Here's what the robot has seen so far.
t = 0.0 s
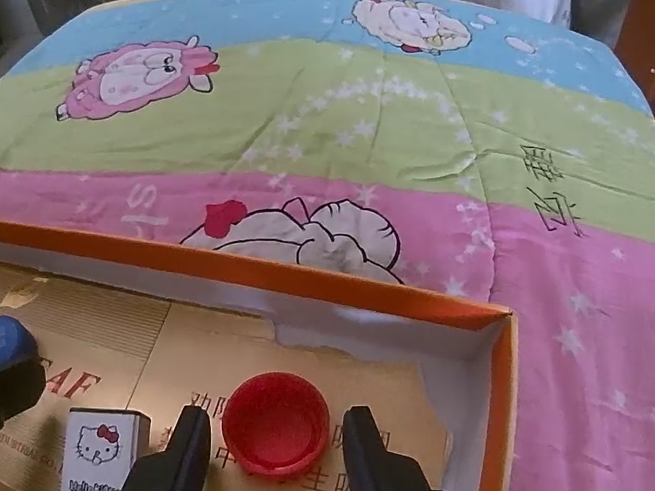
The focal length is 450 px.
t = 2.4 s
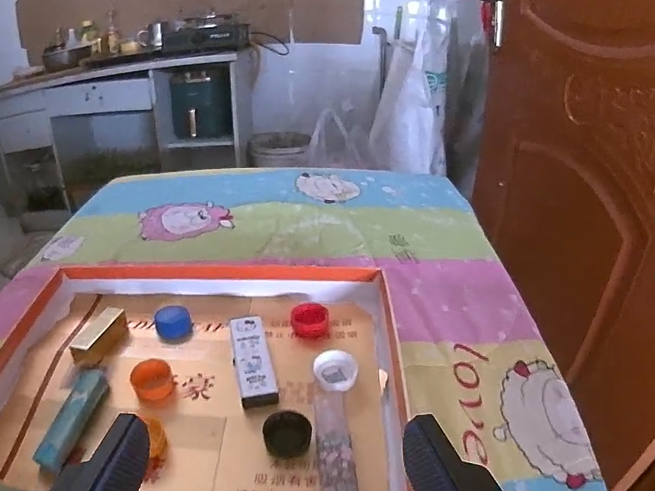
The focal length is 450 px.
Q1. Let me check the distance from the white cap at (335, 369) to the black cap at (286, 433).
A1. around 0.063 metres

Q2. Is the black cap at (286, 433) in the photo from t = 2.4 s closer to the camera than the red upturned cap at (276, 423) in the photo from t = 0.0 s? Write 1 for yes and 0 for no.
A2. 0

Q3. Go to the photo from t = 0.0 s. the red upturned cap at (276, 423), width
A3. around 0.029 metres

